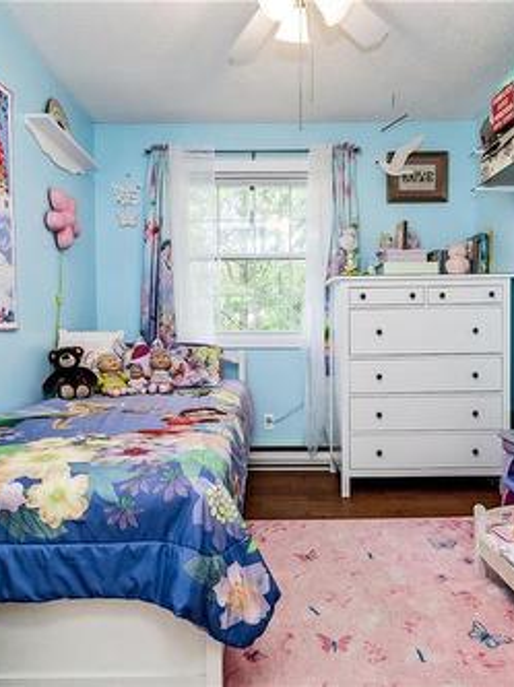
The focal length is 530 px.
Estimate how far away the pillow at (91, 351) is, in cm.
297.9
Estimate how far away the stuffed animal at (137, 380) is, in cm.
292.2
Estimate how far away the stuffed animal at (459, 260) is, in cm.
320.5
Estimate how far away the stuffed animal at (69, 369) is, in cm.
277.0
